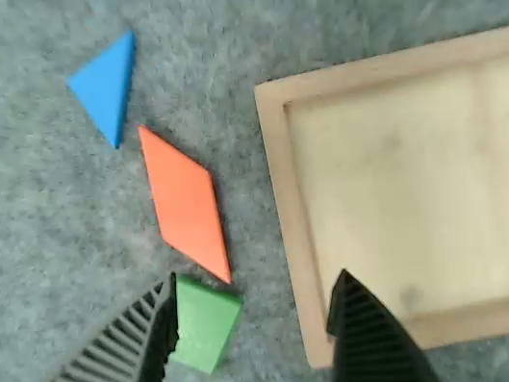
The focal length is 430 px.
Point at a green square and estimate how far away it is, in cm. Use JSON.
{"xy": [208, 313], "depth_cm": 18.7}
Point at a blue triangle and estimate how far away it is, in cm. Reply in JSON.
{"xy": [101, 84], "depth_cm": 18.0}
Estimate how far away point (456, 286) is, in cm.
18.8
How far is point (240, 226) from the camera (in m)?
0.19
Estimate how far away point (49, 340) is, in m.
0.20
